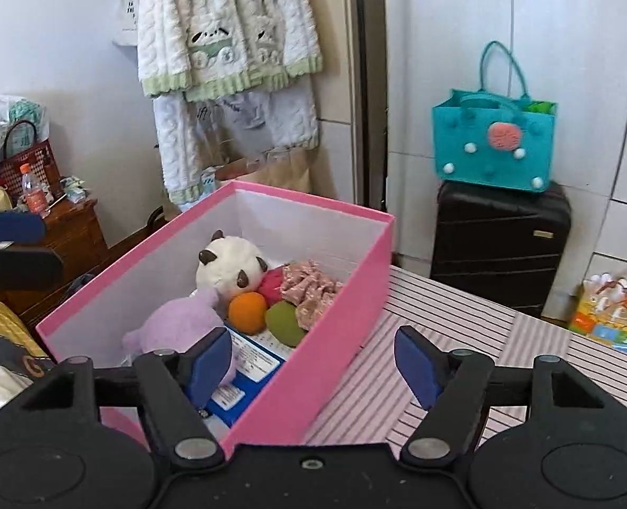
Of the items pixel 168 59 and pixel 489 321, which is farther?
pixel 168 59

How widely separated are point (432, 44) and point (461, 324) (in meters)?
0.842

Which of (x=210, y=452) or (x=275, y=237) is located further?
(x=275, y=237)

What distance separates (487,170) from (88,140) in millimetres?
1381

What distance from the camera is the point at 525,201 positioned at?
0.845 m

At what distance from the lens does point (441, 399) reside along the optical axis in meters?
0.072

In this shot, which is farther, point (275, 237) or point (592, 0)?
point (592, 0)

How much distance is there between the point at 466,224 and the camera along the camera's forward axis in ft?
3.017

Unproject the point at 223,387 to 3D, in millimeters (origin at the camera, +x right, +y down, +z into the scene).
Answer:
(-74, 110, 307)

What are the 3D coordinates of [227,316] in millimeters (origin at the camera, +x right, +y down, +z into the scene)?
(-88, 64, 397)

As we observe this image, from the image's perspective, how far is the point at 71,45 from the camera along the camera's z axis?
1.093 m

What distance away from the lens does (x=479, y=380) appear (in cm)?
7.9

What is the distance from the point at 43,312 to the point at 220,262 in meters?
0.956

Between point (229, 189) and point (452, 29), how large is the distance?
31.78 inches

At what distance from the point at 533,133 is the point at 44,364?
4.290 feet

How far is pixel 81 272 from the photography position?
1086 millimetres

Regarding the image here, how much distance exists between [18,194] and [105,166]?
0.460 m

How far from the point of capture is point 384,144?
4.110 ft

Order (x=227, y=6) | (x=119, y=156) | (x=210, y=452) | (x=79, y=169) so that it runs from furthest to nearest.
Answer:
(x=119, y=156)
(x=79, y=169)
(x=227, y=6)
(x=210, y=452)

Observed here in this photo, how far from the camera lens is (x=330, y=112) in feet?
4.299

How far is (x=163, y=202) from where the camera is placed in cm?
158.5

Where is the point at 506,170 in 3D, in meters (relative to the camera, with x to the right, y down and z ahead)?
(0.458, -0.199, 0.845)

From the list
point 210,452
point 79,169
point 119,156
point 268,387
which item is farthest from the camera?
point 119,156
